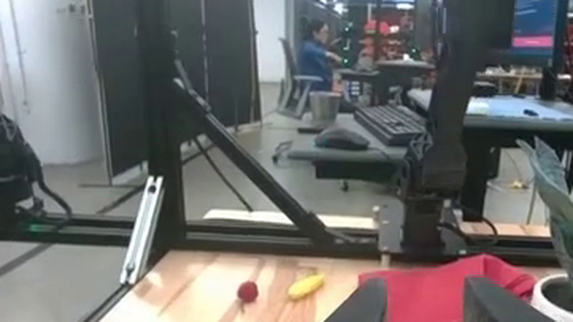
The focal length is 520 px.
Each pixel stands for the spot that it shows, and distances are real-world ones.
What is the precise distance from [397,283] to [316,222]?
16.8cm

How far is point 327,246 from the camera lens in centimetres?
73.3

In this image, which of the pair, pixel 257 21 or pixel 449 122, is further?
pixel 257 21

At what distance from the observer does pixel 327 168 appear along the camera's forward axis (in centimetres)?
110.4

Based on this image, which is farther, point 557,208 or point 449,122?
point 449,122

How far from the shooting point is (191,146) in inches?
31.69

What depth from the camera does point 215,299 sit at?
62.1cm

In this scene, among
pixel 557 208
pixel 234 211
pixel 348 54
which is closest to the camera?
pixel 557 208

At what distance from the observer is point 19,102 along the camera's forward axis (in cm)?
413.7

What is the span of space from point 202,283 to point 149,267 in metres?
0.089

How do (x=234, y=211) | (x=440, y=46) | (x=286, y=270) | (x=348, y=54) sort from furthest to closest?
(x=348, y=54)
(x=234, y=211)
(x=286, y=270)
(x=440, y=46)

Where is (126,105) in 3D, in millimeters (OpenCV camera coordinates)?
(-1112, -381, 3953)

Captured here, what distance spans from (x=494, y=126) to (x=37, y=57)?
12.609 ft

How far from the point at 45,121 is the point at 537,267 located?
412.7 cm

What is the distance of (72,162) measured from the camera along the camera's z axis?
4.326 meters

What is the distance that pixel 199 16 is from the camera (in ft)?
15.916

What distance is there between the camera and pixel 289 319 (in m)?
0.568

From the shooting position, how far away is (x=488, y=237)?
749 millimetres

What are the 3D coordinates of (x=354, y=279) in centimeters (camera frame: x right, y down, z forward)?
(8.9, 15.6, 65.9)

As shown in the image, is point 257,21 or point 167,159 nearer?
point 167,159

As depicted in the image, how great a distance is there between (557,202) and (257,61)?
4.902 metres

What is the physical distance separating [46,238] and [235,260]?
29.2 cm

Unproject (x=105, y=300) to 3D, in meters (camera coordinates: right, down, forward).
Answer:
(-0.204, 0.161, 0.618)
